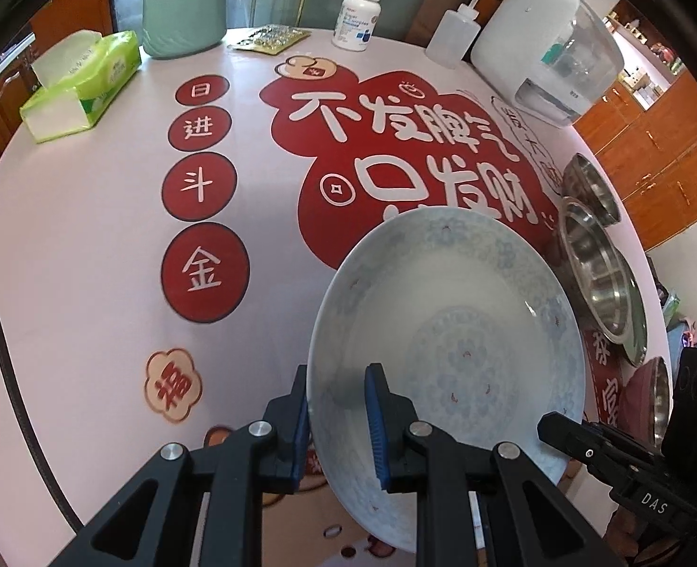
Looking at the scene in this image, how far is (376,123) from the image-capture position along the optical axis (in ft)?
0.81

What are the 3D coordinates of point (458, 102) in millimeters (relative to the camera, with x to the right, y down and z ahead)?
(152, -250, 323)

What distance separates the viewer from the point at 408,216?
0.14 metres

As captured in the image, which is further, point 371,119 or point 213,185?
point 371,119

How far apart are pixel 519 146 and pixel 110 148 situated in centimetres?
48.0

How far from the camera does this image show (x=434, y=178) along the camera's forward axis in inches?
9.36

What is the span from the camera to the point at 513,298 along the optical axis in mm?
165

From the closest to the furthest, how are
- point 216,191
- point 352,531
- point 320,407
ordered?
point 320,407 → point 352,531 → point 216,191

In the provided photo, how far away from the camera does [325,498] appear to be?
128mm

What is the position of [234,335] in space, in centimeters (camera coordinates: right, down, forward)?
(-6.2, 2.8, 14.9)

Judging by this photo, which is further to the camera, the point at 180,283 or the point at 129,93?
the point at 129,93

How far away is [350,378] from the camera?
121 millimetres

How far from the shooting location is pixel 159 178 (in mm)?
170

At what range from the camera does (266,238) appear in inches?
6.88

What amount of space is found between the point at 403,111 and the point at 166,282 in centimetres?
27.7

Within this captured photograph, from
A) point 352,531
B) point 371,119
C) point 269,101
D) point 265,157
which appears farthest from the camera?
point 371,119

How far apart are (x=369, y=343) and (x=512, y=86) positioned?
50.6 centimetres

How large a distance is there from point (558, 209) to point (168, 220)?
418 millimetres

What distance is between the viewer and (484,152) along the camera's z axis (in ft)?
0.94

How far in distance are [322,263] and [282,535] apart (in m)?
0.17

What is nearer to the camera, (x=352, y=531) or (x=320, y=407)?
(x=320, y=407)

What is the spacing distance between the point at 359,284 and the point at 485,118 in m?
0.36

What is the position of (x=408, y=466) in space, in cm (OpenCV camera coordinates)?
(1.7, 4.8, 6.5)
